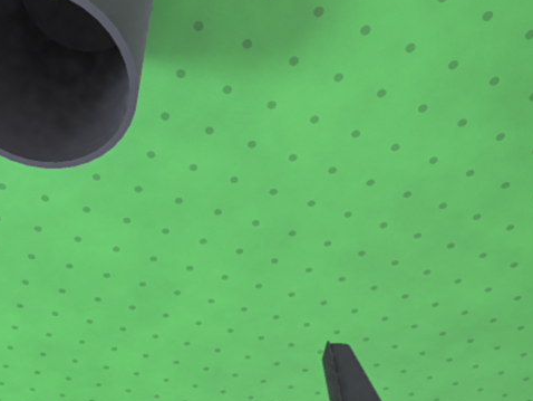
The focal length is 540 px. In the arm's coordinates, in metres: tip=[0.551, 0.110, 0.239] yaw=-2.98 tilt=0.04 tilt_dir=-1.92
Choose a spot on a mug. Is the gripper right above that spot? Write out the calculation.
Mug: pixel (46, 59)
Where the gripper would land: (167, 14)
Gap right in the image ≈ -0.061 m
Gap up in the image ≈ -0.014 m
Image right, in the arm's axes = (cos(yaw), sin(yaw)) = (cos(-2.98), sin(-2.98)) = (-0.987, -0.161)
Image up, in the arm's axes = (-sin(yaw), cos(yaw)) = (0.161, -0.987)
Move = gap right × image right + gap up × image up = -0.061 × (-0.987, -0.161) + (-0.014) × (0.161, -0.987) = (0.058, 0.024) m
Target = tip + move = (0.551, 0.110) + (0.058, 0.024) = (0.609, 0.134) m
Length of the move = √(0.058² + 0.024²) = 0.063 m
Lined up (within 0.02 m)? 0.063 ≥ 0.02, so no
